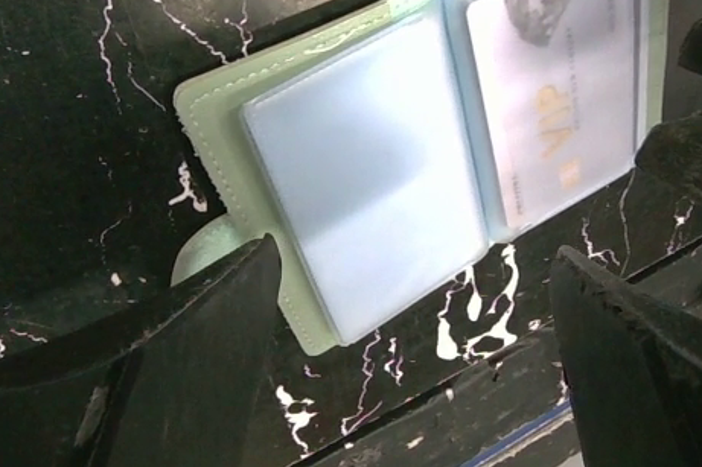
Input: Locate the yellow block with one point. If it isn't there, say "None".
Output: None
